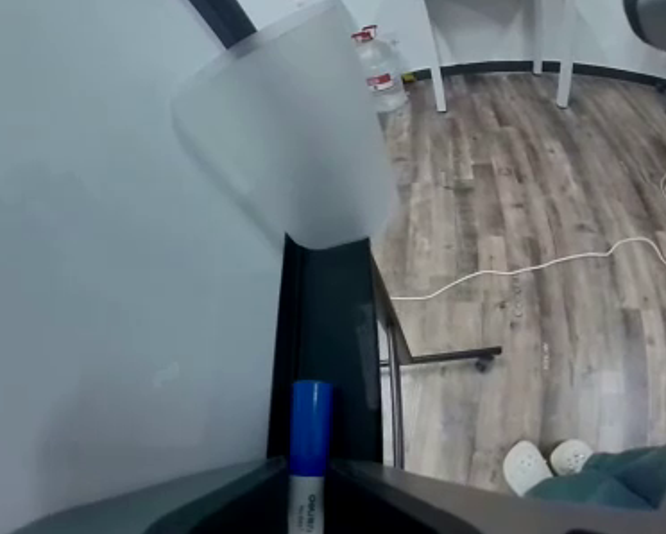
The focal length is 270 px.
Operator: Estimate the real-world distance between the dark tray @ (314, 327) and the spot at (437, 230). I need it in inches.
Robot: 46.1 inches
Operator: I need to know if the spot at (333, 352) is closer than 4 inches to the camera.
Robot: No
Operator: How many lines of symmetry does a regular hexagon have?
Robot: A regular hexagon has six lines of symmetry.
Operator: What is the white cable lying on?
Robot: The white cable is lying on the wood-look floor.
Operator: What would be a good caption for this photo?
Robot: A gripper's view of a blue-capped marker at a dark ledge, above a wood-look floor.
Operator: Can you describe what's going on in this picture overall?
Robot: The camera looks down along a pale board-like surface with a dark ledge, where a blue-capped marker sits near the gripper and a frosted, translucent piece is further along. To the right is a wood-look floor with a white cable running across it. Clear plastic bottles and white furniture legs are in the background, and someone's white shoes show at the lower right.
